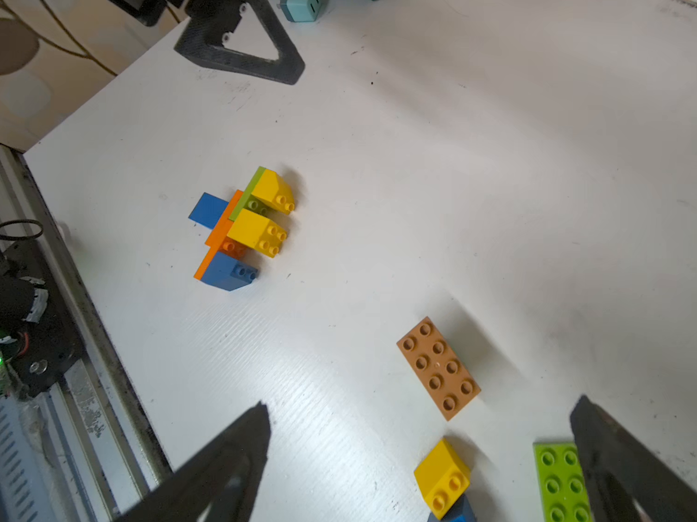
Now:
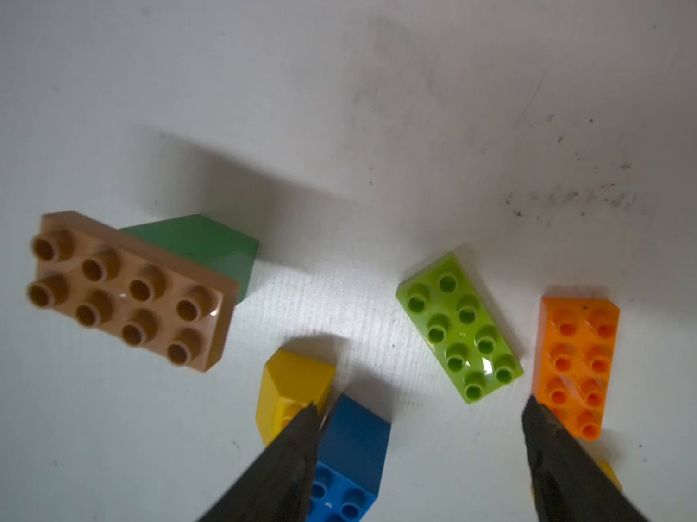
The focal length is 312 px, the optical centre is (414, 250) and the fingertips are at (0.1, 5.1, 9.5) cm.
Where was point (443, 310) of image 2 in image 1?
[559, 474]
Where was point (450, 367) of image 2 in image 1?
[552, 517]
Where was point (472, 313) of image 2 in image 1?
[578, 487]
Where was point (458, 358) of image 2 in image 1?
[559, 513]
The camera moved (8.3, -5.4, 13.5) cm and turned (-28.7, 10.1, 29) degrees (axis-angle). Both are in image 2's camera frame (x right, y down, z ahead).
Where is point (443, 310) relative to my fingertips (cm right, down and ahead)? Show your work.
In image 1: (559, 474)
Lens distortion: small, but non-square pixels can throw off triangulation
Depth by eye ~ 14.5 cm
Right of the camera ~ 1.4 cm
Down from the camera ~ 2.6 cm
Offset = (right, down, depth) - fingertips = (1.4, 2.6, 14.5) - (0.1, 5.1, 9.5) = (1.3, -2.5, 5.0) cm
Between the fingers? no
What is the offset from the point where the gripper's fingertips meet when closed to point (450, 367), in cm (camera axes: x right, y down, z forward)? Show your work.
In image 1: (552, 517)
Lens distortion: small, but non-square pixels can throw off triangulation
Depth by eye ~ 14.9 cm
Right of the camera ~ 1.7 cm
Down from the camera ~ 5.2 cm
Offset = (right, down, depth) - fingertips = (1.7, 5.2, 14.9) - (0.1, 5.1, 9.5) = (1.6, 0.1, 5.4) cm
Between the fingers? no
